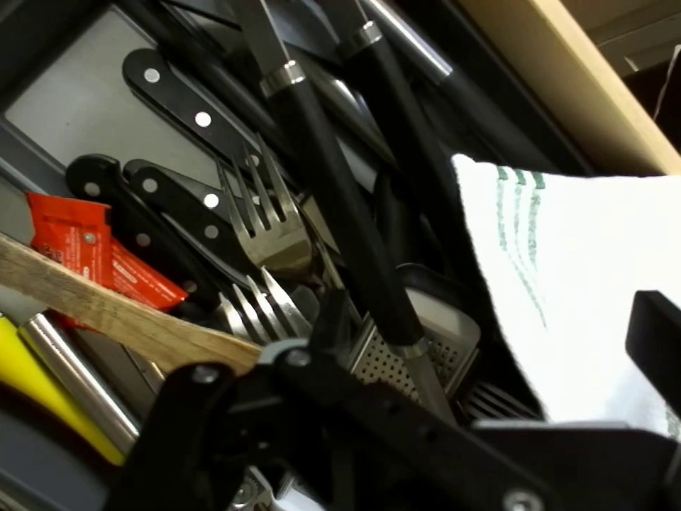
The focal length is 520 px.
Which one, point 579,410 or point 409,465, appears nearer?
point 409,465

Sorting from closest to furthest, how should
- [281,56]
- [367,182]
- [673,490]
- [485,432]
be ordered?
[673,490] < [485,432] < [281,56] < [367,182]

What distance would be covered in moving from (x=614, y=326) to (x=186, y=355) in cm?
21.8

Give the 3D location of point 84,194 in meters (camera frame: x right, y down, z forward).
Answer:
(-0.125, -0.030, 0.268)

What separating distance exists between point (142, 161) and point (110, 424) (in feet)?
0.47

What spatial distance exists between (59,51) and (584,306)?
0.30m

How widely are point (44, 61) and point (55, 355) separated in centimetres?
15.6

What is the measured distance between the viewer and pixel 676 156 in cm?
25.6

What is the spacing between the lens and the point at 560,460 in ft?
0.28

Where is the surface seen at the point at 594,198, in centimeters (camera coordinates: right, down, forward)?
(13.4, -3.0, 26.5)

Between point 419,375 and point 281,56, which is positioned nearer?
point 281,56

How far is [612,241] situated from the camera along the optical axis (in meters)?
0.26

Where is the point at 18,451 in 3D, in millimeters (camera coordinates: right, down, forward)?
(-166, 102, 286)

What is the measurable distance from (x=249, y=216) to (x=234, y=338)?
0.07m

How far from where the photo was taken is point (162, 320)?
27.7 centimetres

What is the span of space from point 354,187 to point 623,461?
0.16m

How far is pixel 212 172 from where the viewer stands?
0.998 ft

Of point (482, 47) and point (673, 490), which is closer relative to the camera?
point (673, 490)

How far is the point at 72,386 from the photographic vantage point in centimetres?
28.8

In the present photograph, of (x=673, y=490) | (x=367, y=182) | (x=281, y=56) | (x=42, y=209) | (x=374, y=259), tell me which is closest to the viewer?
(x=673, y=490)

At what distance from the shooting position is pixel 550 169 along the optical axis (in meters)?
0.29

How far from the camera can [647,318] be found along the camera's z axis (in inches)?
5.59

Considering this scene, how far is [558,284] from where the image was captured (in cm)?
25.7
